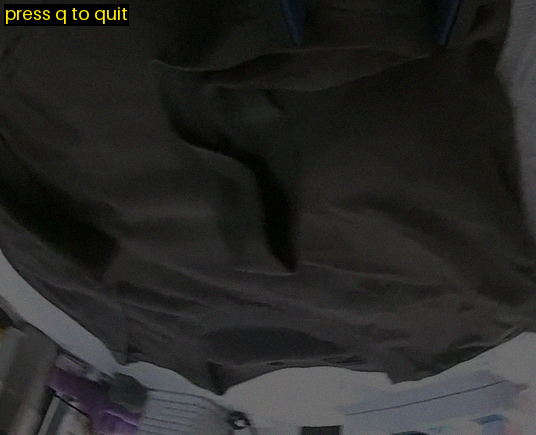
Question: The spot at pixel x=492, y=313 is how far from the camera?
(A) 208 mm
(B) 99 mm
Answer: A

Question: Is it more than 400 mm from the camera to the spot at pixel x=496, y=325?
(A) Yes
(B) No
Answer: B

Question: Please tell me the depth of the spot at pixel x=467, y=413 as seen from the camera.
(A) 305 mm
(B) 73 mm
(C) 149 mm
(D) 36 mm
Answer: A

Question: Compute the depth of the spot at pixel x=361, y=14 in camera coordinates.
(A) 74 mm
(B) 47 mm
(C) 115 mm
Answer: C

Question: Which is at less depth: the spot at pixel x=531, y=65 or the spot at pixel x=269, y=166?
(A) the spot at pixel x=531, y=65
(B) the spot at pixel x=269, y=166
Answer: A

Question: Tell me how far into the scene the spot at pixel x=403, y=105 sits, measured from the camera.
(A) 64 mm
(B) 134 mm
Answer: B

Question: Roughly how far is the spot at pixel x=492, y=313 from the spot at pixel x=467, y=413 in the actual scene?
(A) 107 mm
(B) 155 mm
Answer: B

